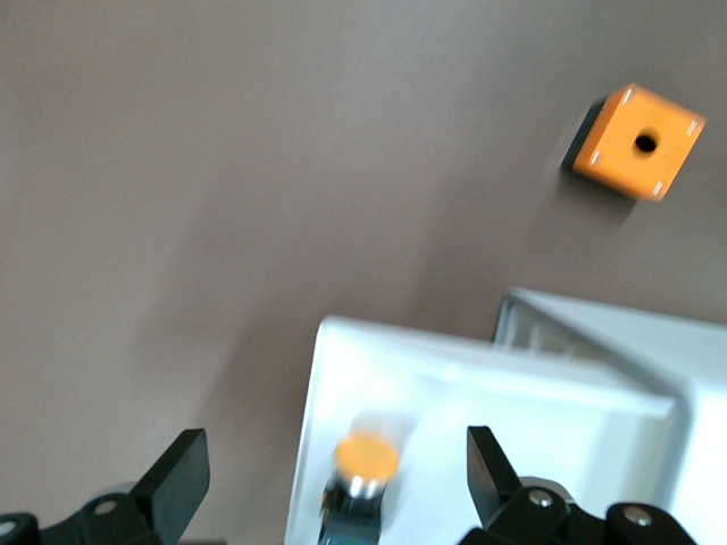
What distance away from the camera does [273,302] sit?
488 mm

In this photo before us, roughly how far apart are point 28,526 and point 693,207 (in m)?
0.566

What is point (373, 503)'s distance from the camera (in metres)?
0.256

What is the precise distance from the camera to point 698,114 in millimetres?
441

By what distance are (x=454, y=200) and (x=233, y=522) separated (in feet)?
1.537

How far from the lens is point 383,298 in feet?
1.587

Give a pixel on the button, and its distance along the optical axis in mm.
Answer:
[366, 458], 255 mm

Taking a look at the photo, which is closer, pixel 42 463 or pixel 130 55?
pixel 130 55

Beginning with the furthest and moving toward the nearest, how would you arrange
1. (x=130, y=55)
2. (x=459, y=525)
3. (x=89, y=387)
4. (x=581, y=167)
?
1. (x=89, y=387)
2. (x=130, y=55)
3. (x=581, y=167)
4. (x=459, y=525)

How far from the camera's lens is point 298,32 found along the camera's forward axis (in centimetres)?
43.8

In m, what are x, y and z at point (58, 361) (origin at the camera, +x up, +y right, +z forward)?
(-0.102, -0.359, 0.508)

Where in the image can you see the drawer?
(477, 392)

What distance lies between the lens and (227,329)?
49.4 centimetres

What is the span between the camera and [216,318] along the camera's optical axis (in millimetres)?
492

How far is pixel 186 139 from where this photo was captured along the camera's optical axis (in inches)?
18.09

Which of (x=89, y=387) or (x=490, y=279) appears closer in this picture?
(x=490, y=279)

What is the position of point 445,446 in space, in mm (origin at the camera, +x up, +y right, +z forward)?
(-104, 48, 265)

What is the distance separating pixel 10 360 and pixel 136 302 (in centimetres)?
17.3

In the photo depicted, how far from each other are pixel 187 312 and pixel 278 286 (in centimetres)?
10.8
